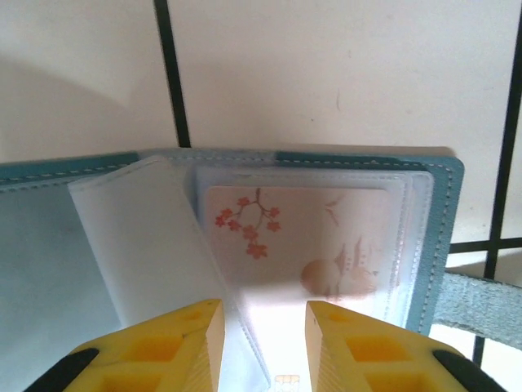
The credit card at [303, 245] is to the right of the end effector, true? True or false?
true
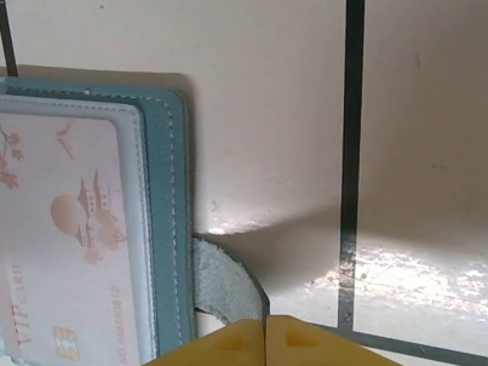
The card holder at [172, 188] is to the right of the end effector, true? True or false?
false
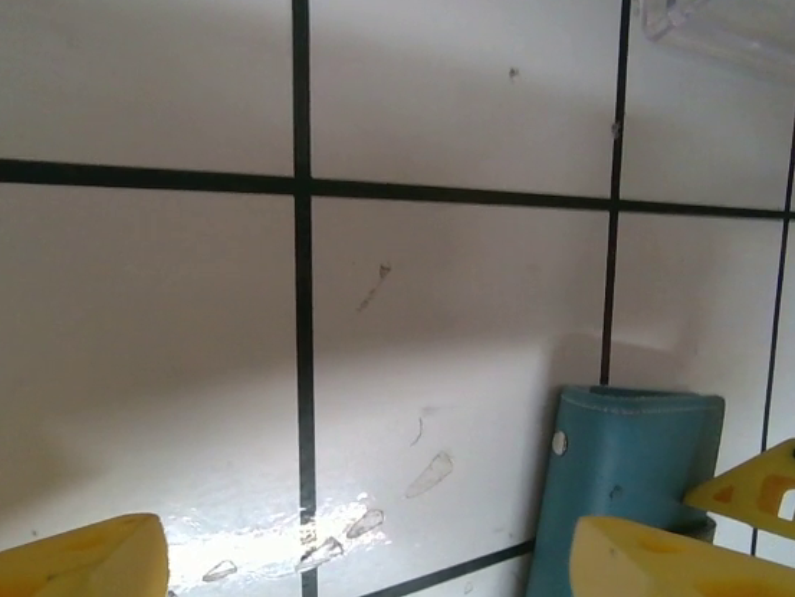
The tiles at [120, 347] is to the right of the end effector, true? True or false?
false
